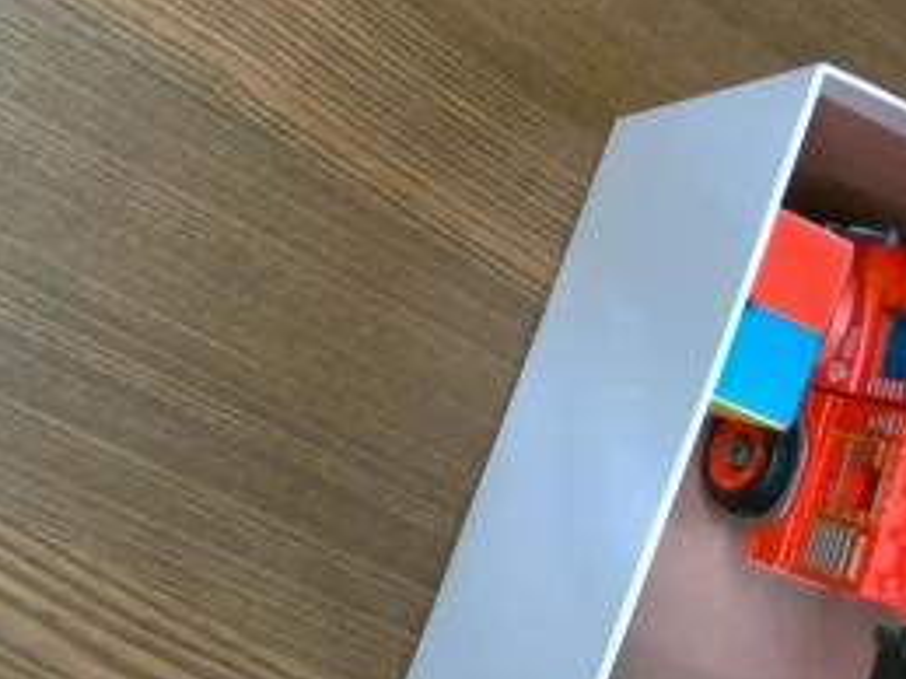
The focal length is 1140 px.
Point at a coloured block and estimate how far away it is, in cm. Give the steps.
Pixel: (806, 257)
Edge pixels: (783, 316), (818, 228)
Apparent span = √((818 - 783)² + (316 - 228)²) = 95 px
Real span ≈ 2.3 cm
Depth = focal length · real span / apparent span = 1140 · 2.3 / 95 = 27.6 cm
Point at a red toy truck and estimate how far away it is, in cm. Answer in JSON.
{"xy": [893, 495], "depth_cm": 27.6}
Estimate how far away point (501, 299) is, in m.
0.314
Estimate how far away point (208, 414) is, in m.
0.297
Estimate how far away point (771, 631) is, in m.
0.333
